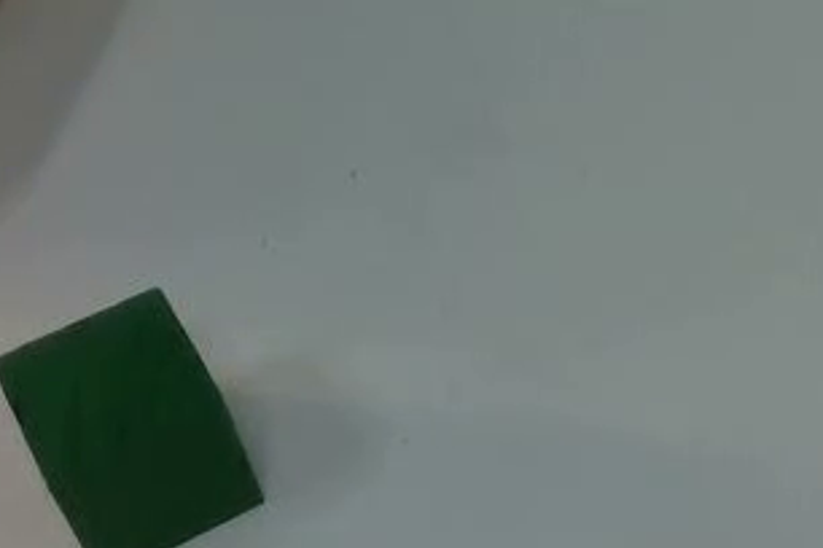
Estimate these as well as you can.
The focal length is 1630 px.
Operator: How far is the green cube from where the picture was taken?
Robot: 43.5 cm
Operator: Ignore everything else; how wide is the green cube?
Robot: 4.8 cm
